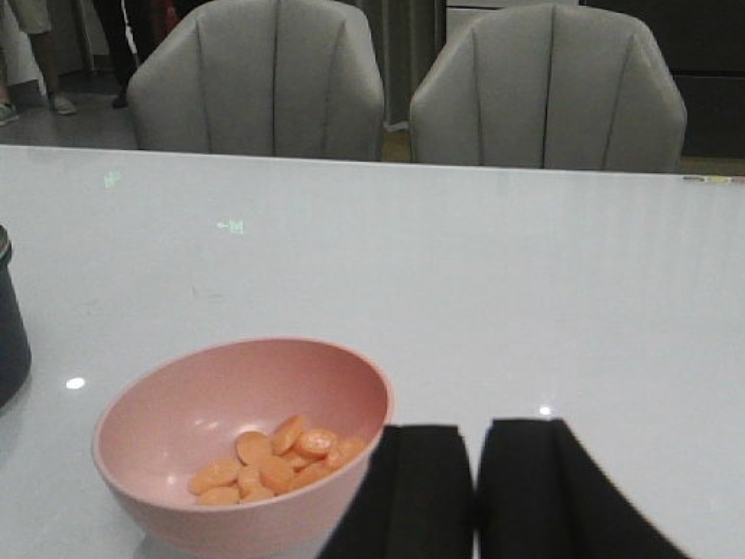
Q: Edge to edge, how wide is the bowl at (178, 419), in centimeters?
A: 12.6
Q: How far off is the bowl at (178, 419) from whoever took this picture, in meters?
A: 0.370
